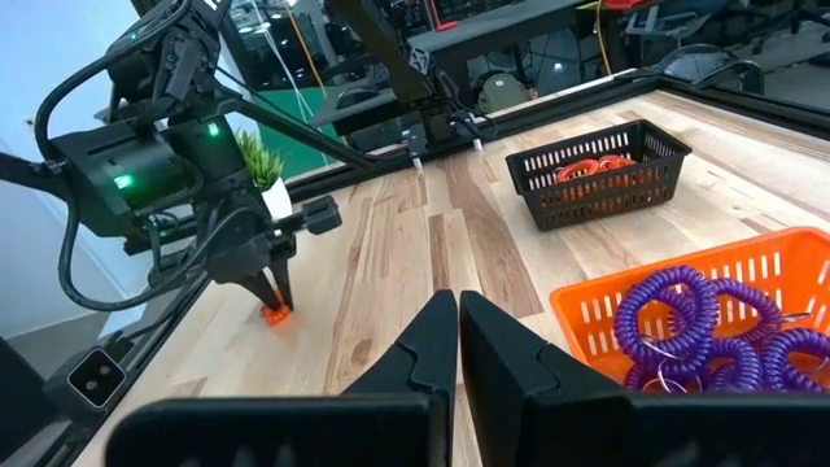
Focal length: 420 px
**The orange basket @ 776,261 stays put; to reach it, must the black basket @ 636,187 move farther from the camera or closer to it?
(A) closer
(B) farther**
(A)

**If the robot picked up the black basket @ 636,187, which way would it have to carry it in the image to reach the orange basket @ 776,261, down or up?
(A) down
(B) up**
(A)

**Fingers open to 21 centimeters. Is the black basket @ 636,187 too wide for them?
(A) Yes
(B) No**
(B)

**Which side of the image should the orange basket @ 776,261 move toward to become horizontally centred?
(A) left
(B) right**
(A)

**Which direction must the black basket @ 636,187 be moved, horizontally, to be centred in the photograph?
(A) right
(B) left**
(B)

